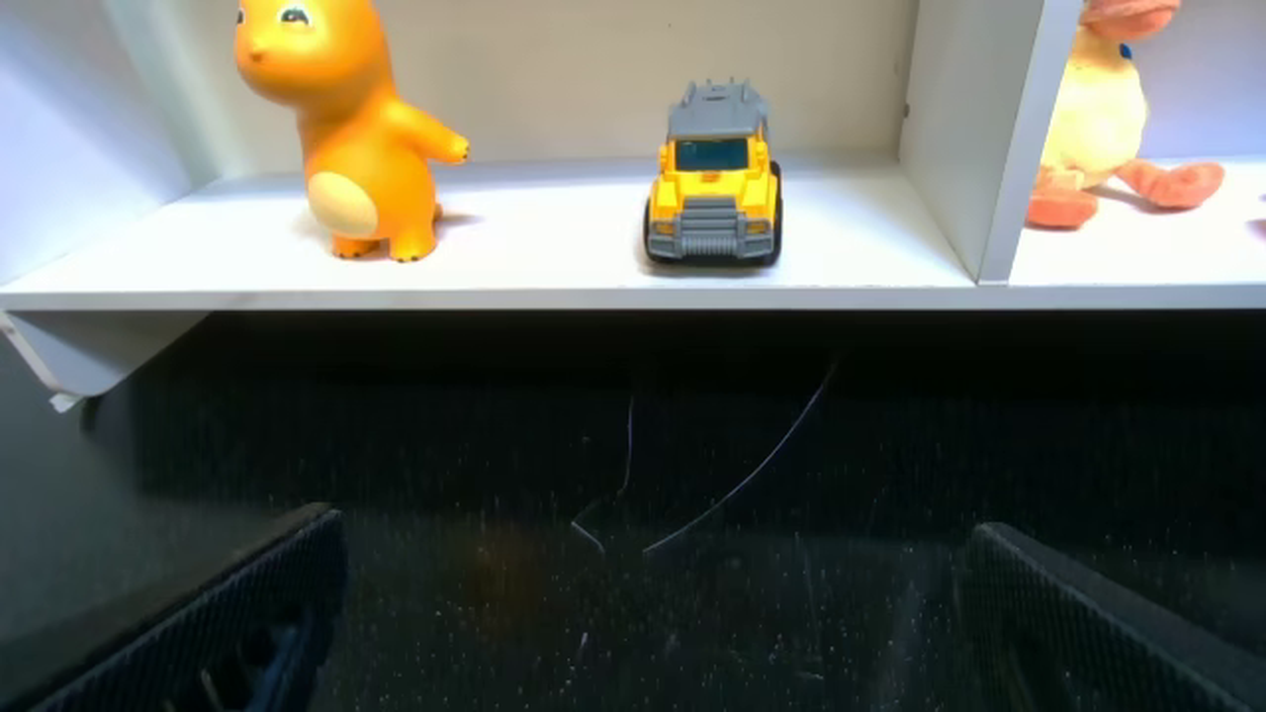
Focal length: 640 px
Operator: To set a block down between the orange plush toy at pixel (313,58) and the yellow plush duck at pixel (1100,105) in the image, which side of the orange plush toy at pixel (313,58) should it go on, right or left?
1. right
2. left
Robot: 1.
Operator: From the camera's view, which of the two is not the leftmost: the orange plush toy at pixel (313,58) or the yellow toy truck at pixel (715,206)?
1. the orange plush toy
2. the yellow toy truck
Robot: 2.
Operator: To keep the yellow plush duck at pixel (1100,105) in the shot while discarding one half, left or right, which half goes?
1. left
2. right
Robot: 1.
